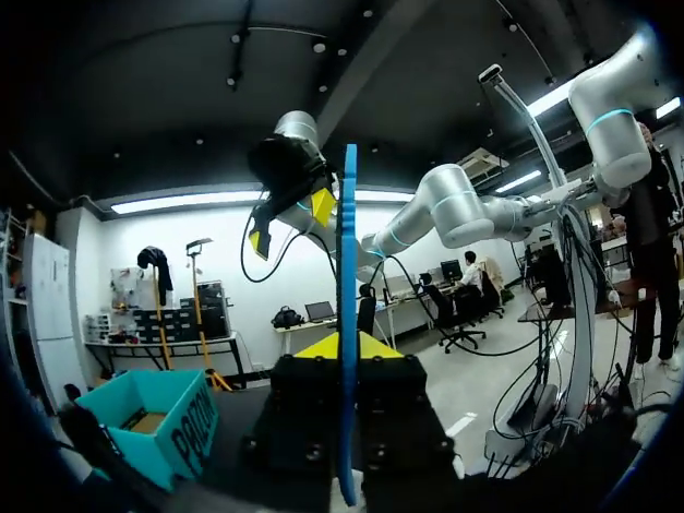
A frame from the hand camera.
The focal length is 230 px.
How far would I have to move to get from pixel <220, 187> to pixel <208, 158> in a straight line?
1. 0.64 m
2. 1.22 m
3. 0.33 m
1
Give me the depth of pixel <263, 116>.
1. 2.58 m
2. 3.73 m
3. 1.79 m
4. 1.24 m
1
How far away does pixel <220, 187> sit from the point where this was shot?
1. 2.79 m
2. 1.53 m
1
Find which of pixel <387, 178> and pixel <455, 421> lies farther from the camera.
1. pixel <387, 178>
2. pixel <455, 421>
1
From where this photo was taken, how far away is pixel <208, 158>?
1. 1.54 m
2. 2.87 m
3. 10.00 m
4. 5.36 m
2
